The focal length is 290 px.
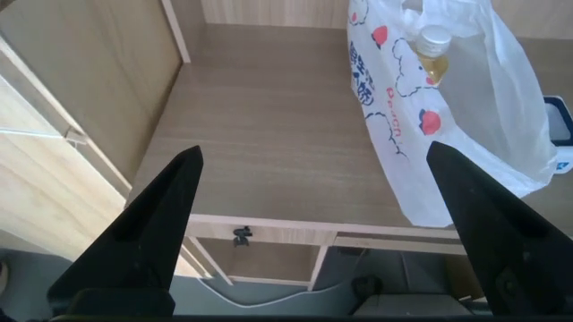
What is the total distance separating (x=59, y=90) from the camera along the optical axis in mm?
322

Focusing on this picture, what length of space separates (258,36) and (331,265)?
76.9 centimetres

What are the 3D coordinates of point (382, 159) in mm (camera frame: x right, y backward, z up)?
(136, -403, 10)

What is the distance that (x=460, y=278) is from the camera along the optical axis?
931 millimetres

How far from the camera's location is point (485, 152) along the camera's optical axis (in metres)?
0.277

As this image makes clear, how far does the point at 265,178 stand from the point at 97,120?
0.232 metres

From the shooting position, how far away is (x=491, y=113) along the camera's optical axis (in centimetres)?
38.0

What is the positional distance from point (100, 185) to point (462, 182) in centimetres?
47.5

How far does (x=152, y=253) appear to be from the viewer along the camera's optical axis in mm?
88

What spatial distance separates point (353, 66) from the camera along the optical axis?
1.468ft

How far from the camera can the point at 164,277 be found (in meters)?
0.095

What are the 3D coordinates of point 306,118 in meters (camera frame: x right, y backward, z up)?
(0.041, -0.504, 0.081)

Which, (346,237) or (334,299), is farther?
(334,299)

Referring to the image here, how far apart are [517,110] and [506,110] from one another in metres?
0.014

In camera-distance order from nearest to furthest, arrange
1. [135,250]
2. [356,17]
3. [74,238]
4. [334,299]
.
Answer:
[135,250], [356,17], [74,238], [334,299]

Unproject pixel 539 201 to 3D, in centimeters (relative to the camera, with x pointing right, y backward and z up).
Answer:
(36.9, -42.2, -5.0)

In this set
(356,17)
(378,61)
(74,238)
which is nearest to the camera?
(378,61)

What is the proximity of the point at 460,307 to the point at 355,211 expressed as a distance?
828mm

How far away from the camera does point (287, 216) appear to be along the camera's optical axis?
1.326 ft

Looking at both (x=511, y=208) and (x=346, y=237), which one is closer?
(x=511, y=208)

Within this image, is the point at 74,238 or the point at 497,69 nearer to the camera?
the point at 497,69

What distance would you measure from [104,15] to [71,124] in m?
0.144

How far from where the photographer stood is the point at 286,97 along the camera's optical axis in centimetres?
53.2
